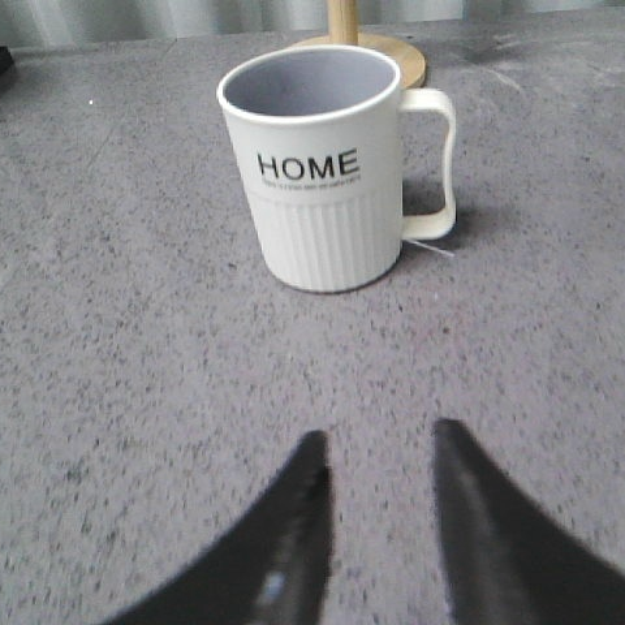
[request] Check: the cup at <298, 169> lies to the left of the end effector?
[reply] Yes.
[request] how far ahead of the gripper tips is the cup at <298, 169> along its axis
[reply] Roughly 18.3 centimetres.
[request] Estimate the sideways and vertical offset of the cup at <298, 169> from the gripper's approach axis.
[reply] Left 3.6 centimetres, up 2.5 centimetres.
